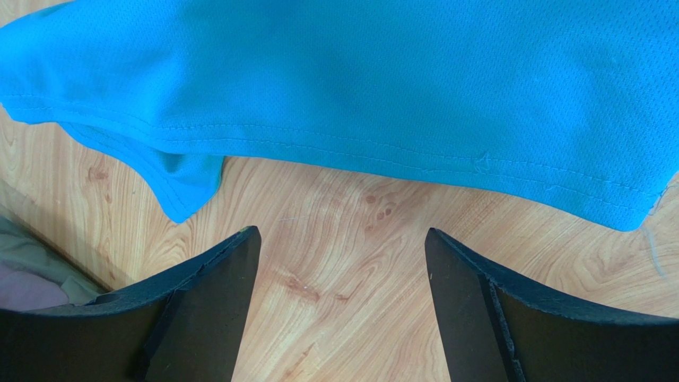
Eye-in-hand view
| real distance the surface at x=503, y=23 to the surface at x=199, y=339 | 13.8 cm |
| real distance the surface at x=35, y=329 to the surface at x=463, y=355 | 10.0 cm |
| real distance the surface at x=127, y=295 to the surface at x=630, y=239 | 18.6 cm |
